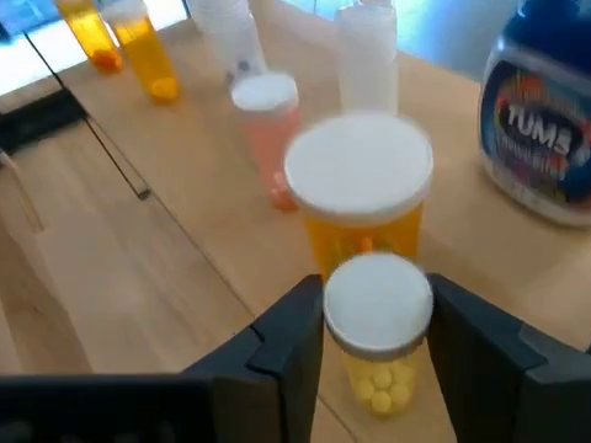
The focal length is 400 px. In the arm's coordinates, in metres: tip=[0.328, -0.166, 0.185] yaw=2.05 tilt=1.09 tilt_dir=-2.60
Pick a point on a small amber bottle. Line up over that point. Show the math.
Small amber bottle: at (373, 331)
Spot straight below the gripper: (380, 289)
Error right in the picture ≈ -0.002 m
Error up in the picture ≈ -0.017 m
Picture right, in the arm's axes = (cos(yaw), sin(yaw)) = (cos(2.05), sin(2.05)) = (-0.461, 0.887)
Picture up, in the arm's axes = (-sin(yaw), cos(yaw)) = (-0.887, -0.461)
Move = error right × picture right + error up × picture up = -0.002 × (-0.461, 0.887) + (-0.017) × (-0.887, -0.461) = (0.016, 0.006) m
New position = tip + move = (0.328, -0.166) + (0.016, 0.006) = (0.344, -0.160) m
Distance to move = √(0.016² + 0.006²) = 0.017 m
Lined up before moving (within 0.02 m)? 0.017 < 0.02, so yes
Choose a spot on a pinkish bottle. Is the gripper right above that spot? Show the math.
Pinkish bottle: at (269, 128)
Spot straight below the gripper: (380, 289)
Error right in the picture ≈ -0.039 m
Error up in the picture ≈ 0.074 m
Picture right, in the arm's axes = (cos(yaw), sin(yaw)) = (cos(2.05), sin(2.05)) = (-0.461, 0.887)
Picture up, in the arm's axes = (-sin(yaw), cos(yaw)) = (-0.887, -0.461)
Move = error right × picture right + error up × picture up = -0.039 × (-0.461, 0.887) + 0.074 × (-0.887, -0.461) = (-0.048, -0.069) m
New position = tip + move = (0.328, -0.166) + (-0.048, -0.069) = (0.280, -0.235) m
Distance to move = √((-0.048)² + (-0.069)²) = 0.084 m
Lined up (within 0.02 m)? 0.084 ≥ 0.02, so no
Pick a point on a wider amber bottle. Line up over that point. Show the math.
Wider amber bottle: at (361, 188)
Spot straight below the gripper: (380, 289)
Error right in the picture ≈ -0.003 m
Error up in the picture ≈ 0.022 m
Picture right, in the arm's axes = (cos(yaw), sin(yaw)) = (cos(2.05), sin(2.05)) = (-0.461, 0.887)
Picture up, in the arm's axes = (-sin(yaw), cos(yaw)) = (-0.887, -0.461)
Move = error right × picture right + error up × picture up = -0.003 × (-0.461, 0.887) + 0.022 × (-0.887, -0.461) = (-0.018, -0.013) m
New position = tip + move = (0.328, -0.166) + (-0.018, -0.013) = (0.310, -0.179) m
Distance to move = √((-0.018)² + (-0.013)²) = 0.022 m
Lined up before moving (within 0.02 m)? 0.022 ≥ 0.02, so no
